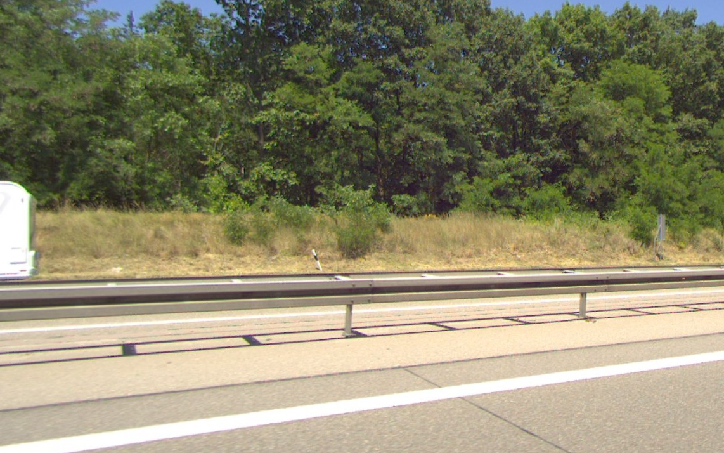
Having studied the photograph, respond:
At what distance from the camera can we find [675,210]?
42241 millimetres

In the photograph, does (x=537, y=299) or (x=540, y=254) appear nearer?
(x=537, y=299)

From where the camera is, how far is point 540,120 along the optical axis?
153 ft

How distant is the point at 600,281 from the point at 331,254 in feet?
67.5

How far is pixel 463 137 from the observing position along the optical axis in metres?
41.2

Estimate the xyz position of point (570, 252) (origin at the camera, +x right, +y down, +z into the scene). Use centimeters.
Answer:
(1186, 143, 3416)

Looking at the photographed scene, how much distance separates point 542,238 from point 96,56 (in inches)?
987

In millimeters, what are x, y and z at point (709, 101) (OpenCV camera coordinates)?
(34563, -12034, 57568)

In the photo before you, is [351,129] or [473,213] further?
[351,129]

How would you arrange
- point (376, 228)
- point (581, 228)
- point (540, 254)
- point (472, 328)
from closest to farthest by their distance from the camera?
point (472, 328)
point (376, 228)
point (540, 254)
point (581, 228)

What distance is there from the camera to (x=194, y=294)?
23.8 feet

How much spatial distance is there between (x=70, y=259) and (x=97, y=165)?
24111 millimetres

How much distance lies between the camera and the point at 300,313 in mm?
10456

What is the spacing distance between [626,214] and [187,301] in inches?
1525

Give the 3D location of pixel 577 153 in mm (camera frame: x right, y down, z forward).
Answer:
(17933, -5810, 49982)

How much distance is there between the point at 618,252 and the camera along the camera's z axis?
3554 cm

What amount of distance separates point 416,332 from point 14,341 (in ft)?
16.0

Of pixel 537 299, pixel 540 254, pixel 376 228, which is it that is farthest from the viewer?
pixel 540 254

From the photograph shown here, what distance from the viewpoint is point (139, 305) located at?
23.0 feet

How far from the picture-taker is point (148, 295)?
7.09 metres

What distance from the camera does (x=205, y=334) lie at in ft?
27.3

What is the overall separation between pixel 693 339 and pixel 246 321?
623cm

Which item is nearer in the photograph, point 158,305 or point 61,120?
point 158,305
